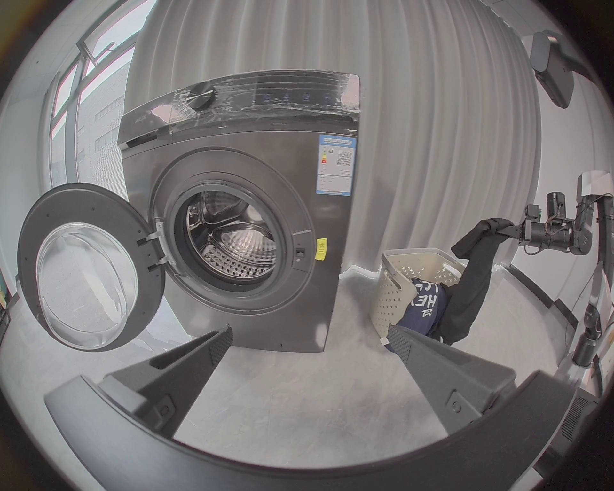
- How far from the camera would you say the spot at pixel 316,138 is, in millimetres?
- The estimated depth of the spot at pixel 316,138 from the camera is 271 millimetres.
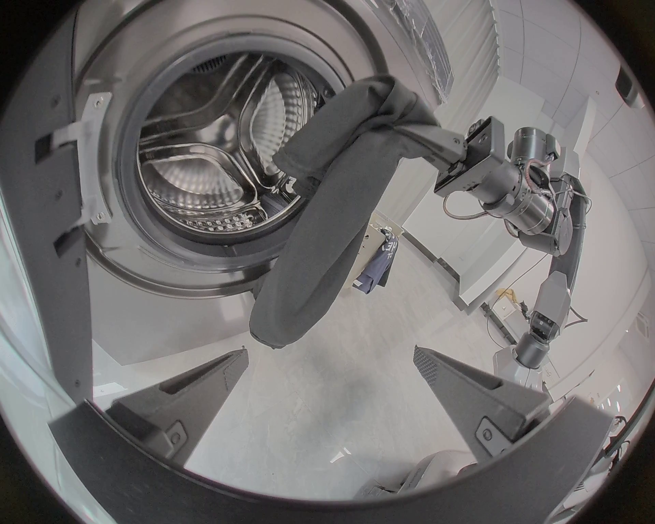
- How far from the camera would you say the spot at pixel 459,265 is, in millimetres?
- The estimated depth of the spot at pixel 459,265 from the camera is 2107 millimetres.
